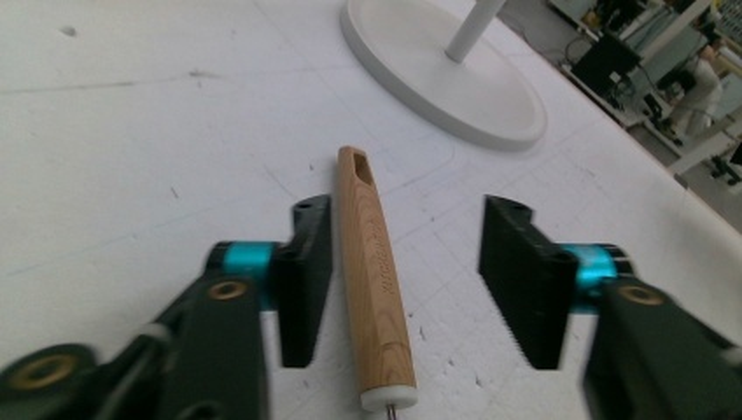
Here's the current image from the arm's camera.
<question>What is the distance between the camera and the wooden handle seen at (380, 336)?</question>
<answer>The camera is 13.0 cm from the wooden handle seen at (380, 336).</answer>
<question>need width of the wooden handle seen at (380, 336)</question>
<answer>It measures about 1.9 cm.</answer>
